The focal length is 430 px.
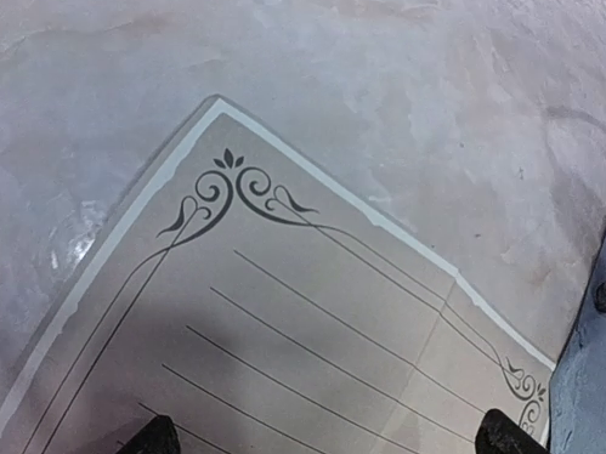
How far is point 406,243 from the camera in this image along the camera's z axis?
0.459ft

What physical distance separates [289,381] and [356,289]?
0.035 meters

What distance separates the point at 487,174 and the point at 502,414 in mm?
108

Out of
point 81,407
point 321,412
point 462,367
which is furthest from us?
point 462,367

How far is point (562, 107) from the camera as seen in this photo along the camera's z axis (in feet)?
0.680

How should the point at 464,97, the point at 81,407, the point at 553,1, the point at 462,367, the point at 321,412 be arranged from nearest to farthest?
the point at 81,407 < the point at 321,412 < the point at 462,367 < the point at 464,97 < the point at 553,1

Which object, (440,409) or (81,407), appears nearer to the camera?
(81,407)

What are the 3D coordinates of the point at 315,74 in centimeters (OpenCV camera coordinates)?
(0.4, -5.2, 14.0)

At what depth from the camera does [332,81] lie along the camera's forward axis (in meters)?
0.142

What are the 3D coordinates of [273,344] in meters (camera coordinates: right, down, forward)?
(-0.008, 0.032, 0.115)

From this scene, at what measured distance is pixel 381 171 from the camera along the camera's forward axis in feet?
0.466

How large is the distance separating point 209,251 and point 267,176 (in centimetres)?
2.8

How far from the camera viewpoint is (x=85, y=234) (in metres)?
0.101

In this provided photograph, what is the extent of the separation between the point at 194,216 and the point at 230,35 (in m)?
0.062

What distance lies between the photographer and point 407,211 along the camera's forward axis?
14.3cm

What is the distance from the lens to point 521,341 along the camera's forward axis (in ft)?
0.507

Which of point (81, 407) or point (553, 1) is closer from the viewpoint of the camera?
point (81, 407)

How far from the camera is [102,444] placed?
0.091 meters

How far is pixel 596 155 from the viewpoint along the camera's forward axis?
214 millimetres

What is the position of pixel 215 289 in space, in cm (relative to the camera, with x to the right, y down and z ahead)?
(-2.3, 1.7, 11.2)

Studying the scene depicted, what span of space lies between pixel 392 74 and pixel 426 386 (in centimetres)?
11.4

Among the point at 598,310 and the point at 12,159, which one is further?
the point at 598,310

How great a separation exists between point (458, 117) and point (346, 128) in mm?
56
